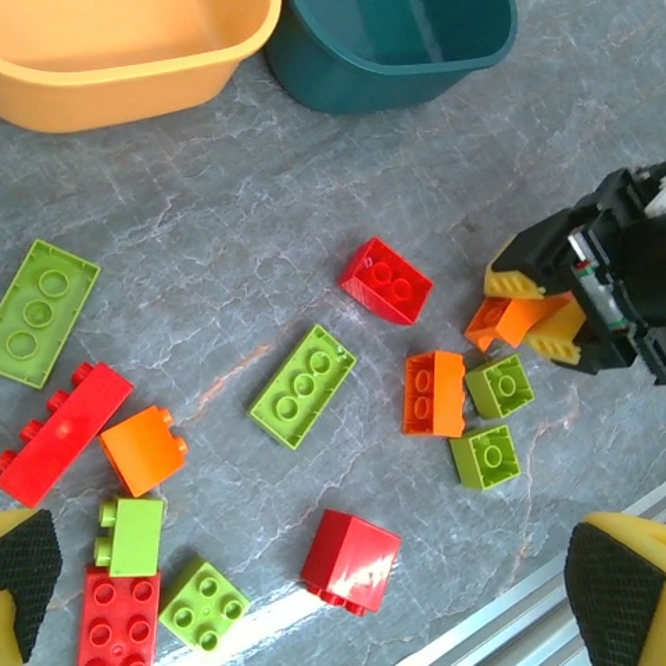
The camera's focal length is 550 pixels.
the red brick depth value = 26.8 centimeters
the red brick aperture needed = 4.2 centimeters
